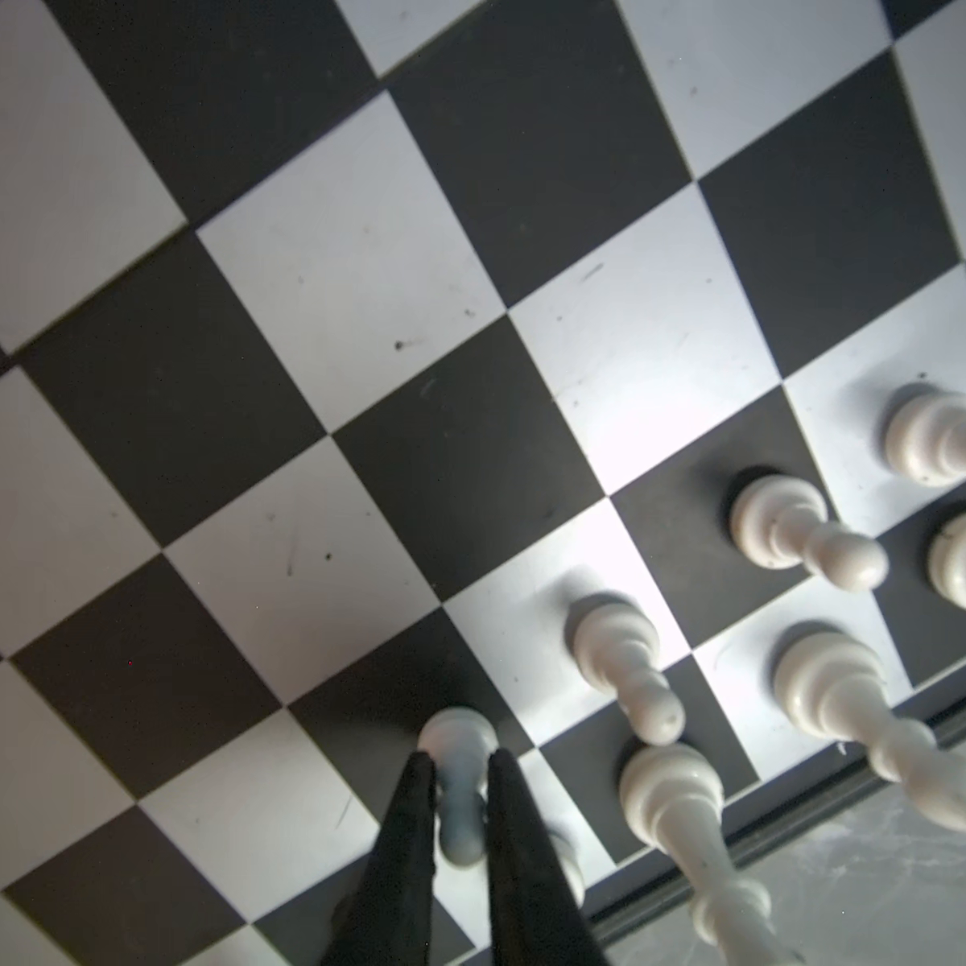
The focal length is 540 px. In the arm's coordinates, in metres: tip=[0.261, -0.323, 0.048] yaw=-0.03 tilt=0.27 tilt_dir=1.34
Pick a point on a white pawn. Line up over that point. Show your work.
White pawn: at (458, 803)
Where the gripper would land: (459, 787)
Offset right in the image ≈ 0.000 m
Offset up in the image ≈ 0.002 m
Image right, in the arm's axes = (cos(yaw), sin(yaw)) = (cos(-0.03), sin(-0.03)) = (1.000, -0.030)
Image up, in the arm's axes = (-sin(yaw), cos(yaw)) = (0.030, 1.000)
Move = offset right * image right + offset up * image up = 0.000 * (1.000, -0.030) + 0.002 * (0.030, 1.000) = (0.000, 0.002) m
Goal = tip + move = (0.261, -0.323) + (0.000, 0.002) = (0.261, -0.321) m
Length of the move = sqrt(0.000^2 + 0.002^2) = 0.002 m
Lined up before moving (within 0.02 m)? 0.002 < 0.02, so yes
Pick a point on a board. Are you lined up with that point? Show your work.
Board: at (295, 335)
Where the gripper would land: (459, 787)
Offset right in the image ≈ -0.026 m
Offset up in the image ≈ 0.072 m
Image right, in the arm's axes = (cos(yaw), sin(yaw)) = (cos(-0.03), sin(-0.03)) = (1.000, -0.030)
Image up, in the arm's axes = (-sin(yaw), cos(yaw)) = (0.030, 1.000)
Move = offset right * image right + offset up * image up = -0.026 * (1.000, -0.030) + 0.072 * (0.030, 1.000) = (-0.024, 0.073) m
Goal = tip + move = (0.261, -0.323) + (-0.024, 0.073) = (0.237, -0.250) m
Length of the move = sqrt((-0.024)^2 + 0.073^2) = 0.077 m
Lined up (within 0.02 m)? 0.077 >= 0.02, so no
